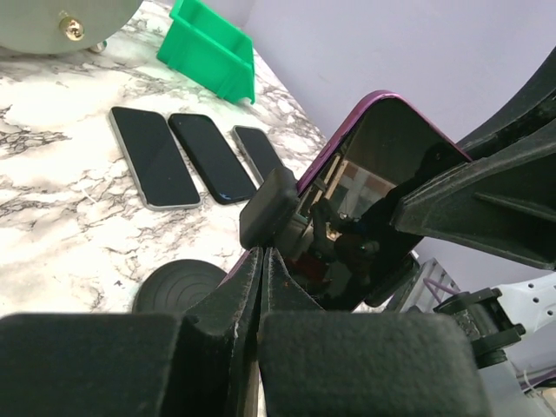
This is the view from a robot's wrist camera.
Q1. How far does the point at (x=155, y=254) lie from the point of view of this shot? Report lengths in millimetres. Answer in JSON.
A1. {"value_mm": 337}

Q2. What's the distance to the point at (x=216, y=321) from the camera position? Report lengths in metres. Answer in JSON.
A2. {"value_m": 0.073}

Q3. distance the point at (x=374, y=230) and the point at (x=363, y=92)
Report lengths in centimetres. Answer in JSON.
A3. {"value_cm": 67.5}

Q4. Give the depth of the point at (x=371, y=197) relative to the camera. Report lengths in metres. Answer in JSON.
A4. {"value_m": 0.148}

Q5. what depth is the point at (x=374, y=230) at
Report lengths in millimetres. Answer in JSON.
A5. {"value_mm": 155}

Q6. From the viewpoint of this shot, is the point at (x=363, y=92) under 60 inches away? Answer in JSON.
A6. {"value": true}

